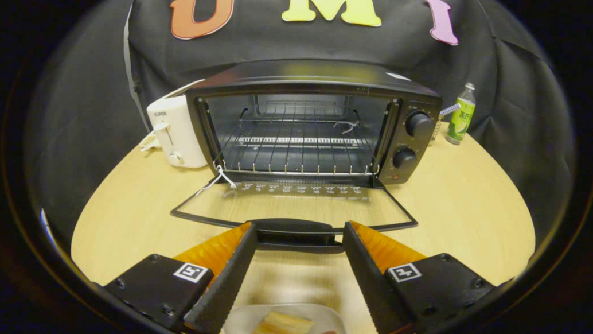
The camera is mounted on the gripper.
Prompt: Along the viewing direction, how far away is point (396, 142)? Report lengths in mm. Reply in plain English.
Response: From where the picture was taken, point (396, 142) is about 209 millimetres away.

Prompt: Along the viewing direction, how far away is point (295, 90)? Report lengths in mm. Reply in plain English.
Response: From where the picture was taken, point (295, 90) is about 179 millimetres away.

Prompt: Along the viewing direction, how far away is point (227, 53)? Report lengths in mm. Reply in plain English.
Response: From where the picture was taken, point (227, 53) is about 481 millimetres away.

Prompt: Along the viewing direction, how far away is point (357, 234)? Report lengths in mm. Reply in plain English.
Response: From where the picture was taken, point (357, 234) is about 123 millimetres away.

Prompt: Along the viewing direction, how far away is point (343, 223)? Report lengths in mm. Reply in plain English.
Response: From where the picture was taken, point (343, 223) is about 239 millimetres away.

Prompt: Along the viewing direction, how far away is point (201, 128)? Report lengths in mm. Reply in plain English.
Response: From where the picture was taken, point (201, 128) is about 220 millimetres away.

